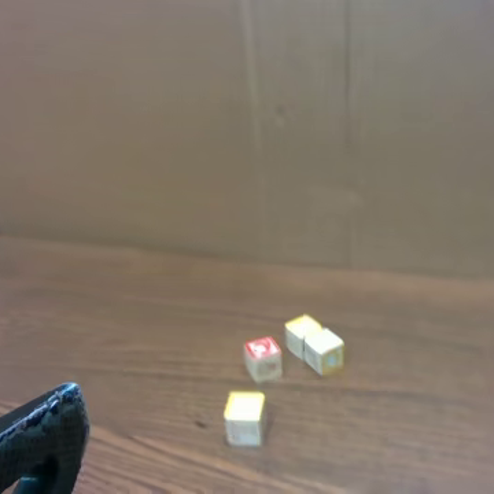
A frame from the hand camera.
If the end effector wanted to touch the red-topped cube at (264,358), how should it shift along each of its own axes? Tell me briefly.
You'd move 37 mm left, 216 mm down and 285 mm forward.
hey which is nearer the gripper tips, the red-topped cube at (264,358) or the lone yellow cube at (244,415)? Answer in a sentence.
For the red-topped cube at (264,358) versus the lone yellow cube at (244,415), the item nearer the tool tip is the lone yellow cube.
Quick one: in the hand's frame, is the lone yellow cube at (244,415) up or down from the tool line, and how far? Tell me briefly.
It's 210 mm down in the gripper's frame.
